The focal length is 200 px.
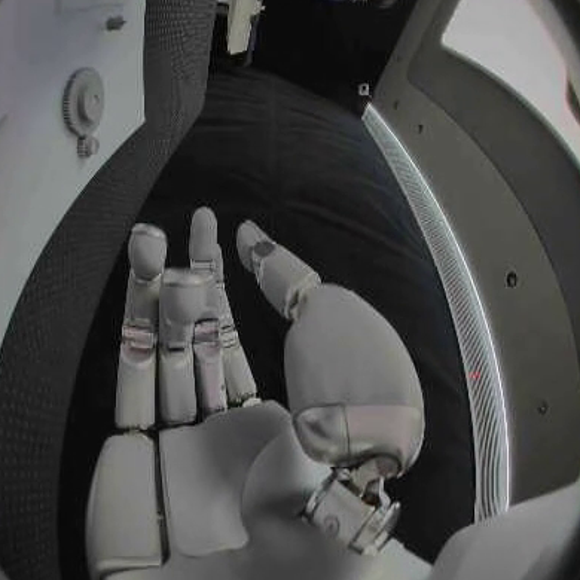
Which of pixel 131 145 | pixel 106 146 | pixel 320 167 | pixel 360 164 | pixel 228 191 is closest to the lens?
pixel 106 146

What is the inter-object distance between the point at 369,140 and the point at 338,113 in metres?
0.52

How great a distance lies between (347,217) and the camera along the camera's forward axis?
3.895 ft

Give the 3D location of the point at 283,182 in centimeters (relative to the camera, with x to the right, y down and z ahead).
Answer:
(-3.0, -50.5, 109.9)

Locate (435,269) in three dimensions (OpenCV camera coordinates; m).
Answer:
(1.221, -0.129, 1.445)

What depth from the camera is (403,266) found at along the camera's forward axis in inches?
48.34

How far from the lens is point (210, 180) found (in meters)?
0.90

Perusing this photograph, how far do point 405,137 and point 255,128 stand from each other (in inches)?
68.46

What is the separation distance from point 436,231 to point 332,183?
3.442ft

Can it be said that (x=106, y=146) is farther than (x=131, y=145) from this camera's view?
No

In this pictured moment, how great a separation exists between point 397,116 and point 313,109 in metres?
1.06

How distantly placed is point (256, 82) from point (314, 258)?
2111mm

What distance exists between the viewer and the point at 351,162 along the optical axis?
1638 mm

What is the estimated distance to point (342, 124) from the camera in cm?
212.5

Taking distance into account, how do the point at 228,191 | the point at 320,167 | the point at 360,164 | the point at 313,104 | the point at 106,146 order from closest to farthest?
the point at 106,146
the point at 228,191
the point at 320,167
the point at 360,164
the point at 313,104

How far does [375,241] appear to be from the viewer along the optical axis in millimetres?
1205

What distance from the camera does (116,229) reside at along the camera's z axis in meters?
0.24

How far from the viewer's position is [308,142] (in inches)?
58.51

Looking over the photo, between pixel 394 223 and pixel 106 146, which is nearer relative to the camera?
pixel 106 146

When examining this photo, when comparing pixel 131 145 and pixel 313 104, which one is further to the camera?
pixel 313 104

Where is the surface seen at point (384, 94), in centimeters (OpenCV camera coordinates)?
(139.2, -213.8, 212.2)

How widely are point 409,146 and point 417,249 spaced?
1.09 m

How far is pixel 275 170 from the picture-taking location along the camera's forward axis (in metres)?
1.13
